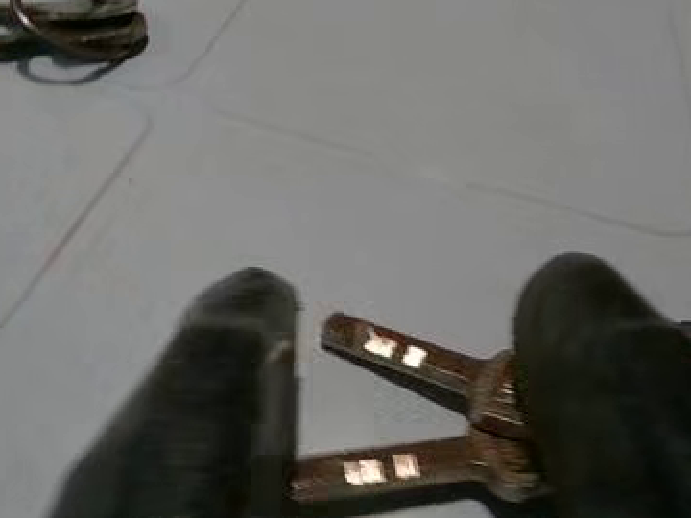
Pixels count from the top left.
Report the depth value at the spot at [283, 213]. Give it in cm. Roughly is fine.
The spot at [283, 213] sits about 14 centimeters away.
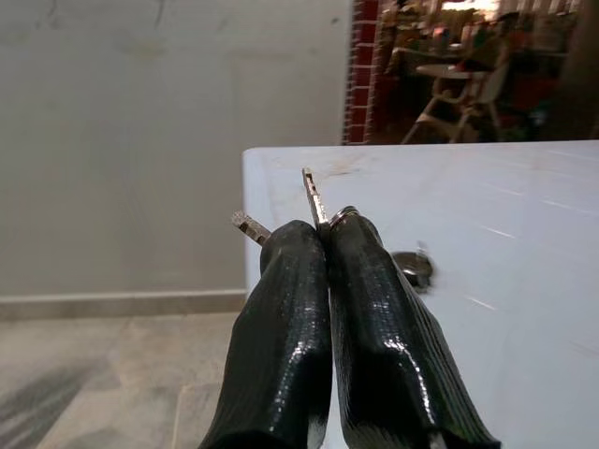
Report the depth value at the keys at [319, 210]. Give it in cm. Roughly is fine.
The keys at [319, 210] sits about 12 centimeters away.
